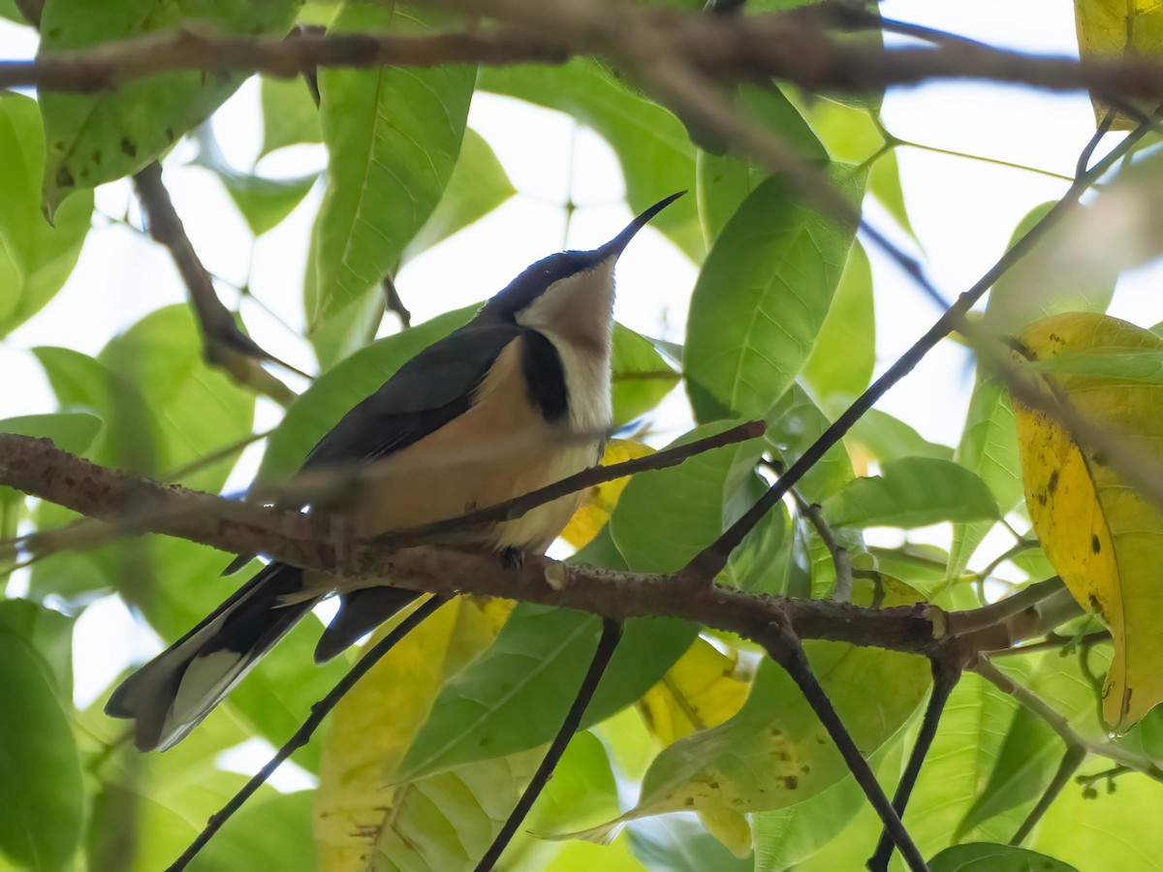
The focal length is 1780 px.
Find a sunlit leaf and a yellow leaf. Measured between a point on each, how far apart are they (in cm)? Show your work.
Sunlit leaf: pixel (787, 731), depth ≈ 31.7 cm
Yellow leaf: pixel (700, 708), depth ≈ 35.5 cm
Offset in the image plane ≈ 1.3 cm
Depth offset = 35.5 - 31.7 = 3.8 cm
Total distance = √(offset in the image plane² + depth offset²) = √(1.3² + 3.8²) = 4.0 cm
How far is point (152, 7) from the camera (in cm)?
29.3
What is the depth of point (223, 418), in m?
0.39
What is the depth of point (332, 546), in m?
0.30
